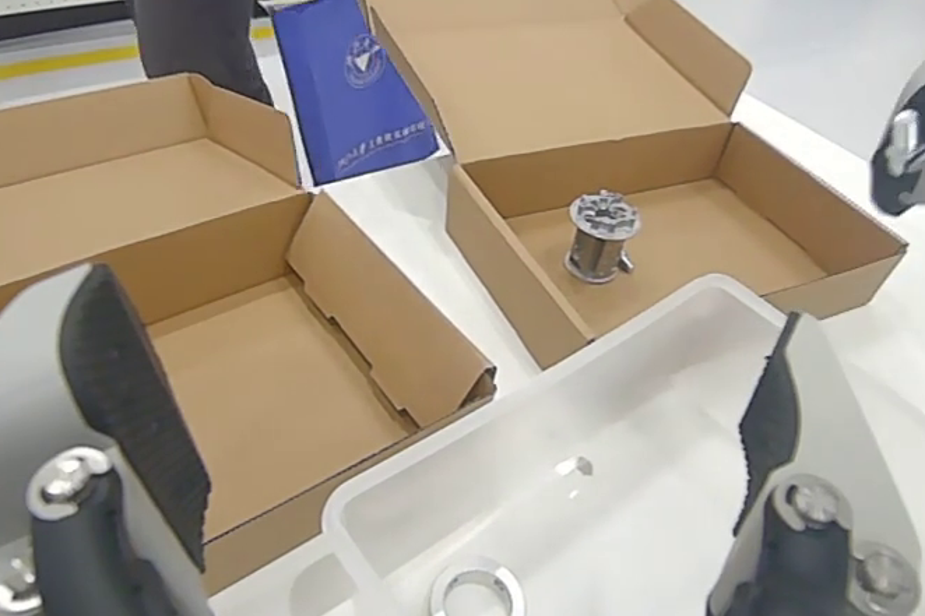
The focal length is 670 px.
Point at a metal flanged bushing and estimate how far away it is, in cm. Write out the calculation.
Position in the image: (482, 573)
Opposite edges: (429, 610), (526, 610)
Size in pixels = 526 - 429 = 97 px
True size: about 5.1 cm
Distance = focal length * true size / size in pixels = 670 * 5.1 / 97 = 35.2 cm
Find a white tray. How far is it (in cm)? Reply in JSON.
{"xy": [601, 481], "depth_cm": 42.2}
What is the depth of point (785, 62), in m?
2.327
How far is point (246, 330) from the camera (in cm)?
48.5
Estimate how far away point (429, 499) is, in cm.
35.0
